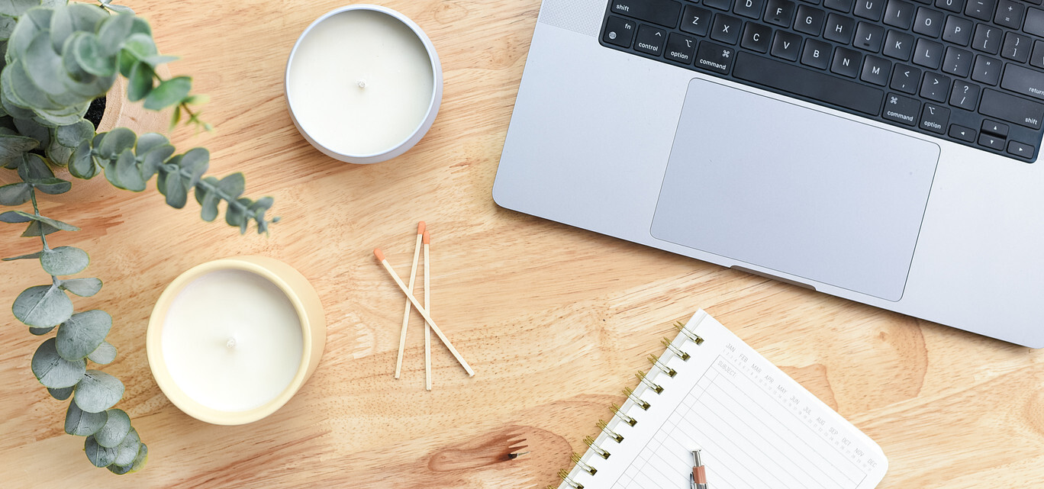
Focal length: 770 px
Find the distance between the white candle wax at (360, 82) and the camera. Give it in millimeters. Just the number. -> 457
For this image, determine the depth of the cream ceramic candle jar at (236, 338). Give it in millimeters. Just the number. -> 448
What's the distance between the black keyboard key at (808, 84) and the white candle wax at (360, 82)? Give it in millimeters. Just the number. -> 272
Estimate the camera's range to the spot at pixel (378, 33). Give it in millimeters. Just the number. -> 461
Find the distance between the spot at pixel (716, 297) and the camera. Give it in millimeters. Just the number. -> 499
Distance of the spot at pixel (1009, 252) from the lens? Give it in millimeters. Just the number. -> 477
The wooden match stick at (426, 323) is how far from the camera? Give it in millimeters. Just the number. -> 493
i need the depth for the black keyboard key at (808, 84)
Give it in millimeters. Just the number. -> 471
